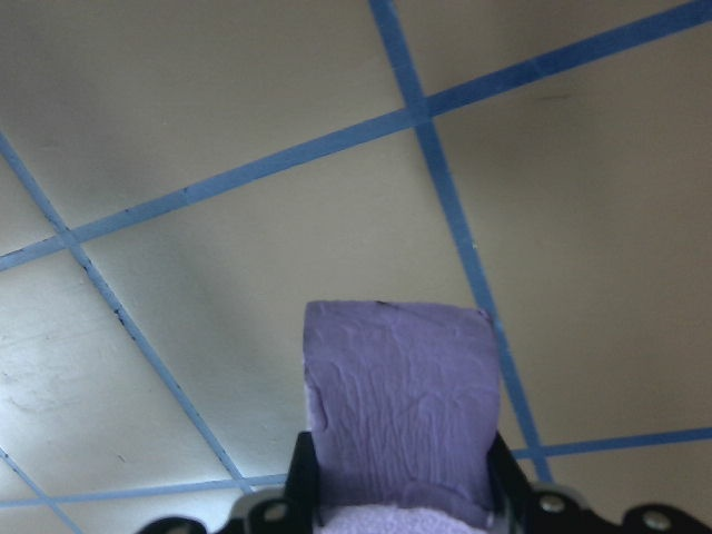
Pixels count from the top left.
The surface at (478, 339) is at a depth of 13.9 cm.
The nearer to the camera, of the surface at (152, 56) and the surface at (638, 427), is the surface at (152, 56).
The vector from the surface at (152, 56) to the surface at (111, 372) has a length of 24.2 cm.
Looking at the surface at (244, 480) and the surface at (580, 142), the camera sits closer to the surface at (580, 142).
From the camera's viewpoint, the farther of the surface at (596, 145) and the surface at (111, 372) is the surface at (111, 372).
